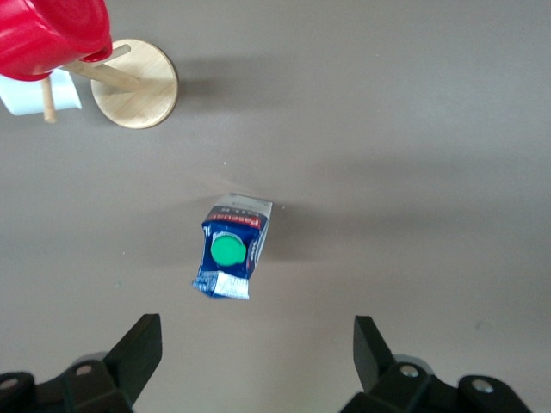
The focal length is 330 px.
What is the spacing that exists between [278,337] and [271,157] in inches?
12.30

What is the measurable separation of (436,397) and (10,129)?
2.097ft

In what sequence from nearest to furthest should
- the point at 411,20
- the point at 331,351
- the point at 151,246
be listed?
the point at 411,20 → the point at 151,246 → the point at 331,351

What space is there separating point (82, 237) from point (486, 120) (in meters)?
0.667

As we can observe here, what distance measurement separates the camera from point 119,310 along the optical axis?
0.574 m

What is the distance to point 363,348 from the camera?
0.133 meters

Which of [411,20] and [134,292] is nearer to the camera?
[411,20]

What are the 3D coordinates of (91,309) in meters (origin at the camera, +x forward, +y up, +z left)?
(0.574, -0.172, 0.323)

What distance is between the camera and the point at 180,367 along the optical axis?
1.963 feet

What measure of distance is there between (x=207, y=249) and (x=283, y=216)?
20.6cm

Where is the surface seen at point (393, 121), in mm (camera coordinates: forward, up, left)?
(504, 134, -175)

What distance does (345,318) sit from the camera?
575 millimetres

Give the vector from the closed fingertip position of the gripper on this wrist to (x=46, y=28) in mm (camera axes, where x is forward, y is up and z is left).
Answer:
(45, 177, 136)

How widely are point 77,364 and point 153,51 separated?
47.4 centimetres

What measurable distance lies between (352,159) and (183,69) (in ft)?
0.940

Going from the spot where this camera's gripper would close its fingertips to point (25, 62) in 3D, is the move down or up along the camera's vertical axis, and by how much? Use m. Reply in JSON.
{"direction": "up", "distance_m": 0.165}

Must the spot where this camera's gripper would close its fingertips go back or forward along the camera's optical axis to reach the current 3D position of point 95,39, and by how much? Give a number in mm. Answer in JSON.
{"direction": "forward", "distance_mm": 73}

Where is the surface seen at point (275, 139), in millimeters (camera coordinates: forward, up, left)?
(511, 108, 5)

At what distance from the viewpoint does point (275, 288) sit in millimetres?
564

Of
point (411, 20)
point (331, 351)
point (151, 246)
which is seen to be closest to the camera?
point (411, 20)

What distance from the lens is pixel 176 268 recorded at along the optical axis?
55.7 cm

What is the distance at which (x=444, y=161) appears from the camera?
1.694 feet

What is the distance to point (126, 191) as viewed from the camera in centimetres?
52.9

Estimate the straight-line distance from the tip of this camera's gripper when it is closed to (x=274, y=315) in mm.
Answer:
428

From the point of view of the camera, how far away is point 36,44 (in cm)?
21.8

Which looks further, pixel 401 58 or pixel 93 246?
pixel 93 246

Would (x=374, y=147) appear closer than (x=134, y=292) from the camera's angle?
Yes
